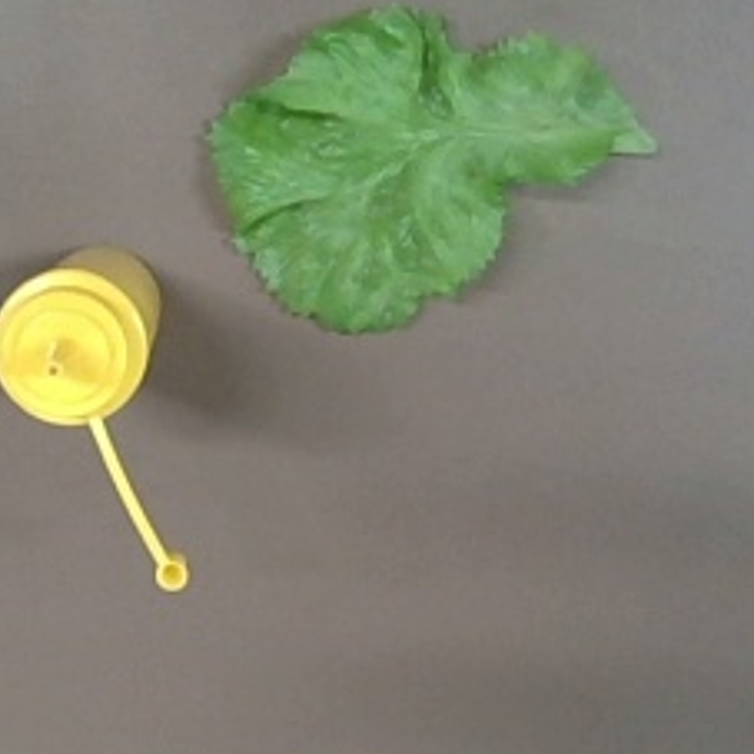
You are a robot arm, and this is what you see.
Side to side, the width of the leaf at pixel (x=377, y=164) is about 14 cm.
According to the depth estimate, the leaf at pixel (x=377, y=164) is 51 cm from the camera.
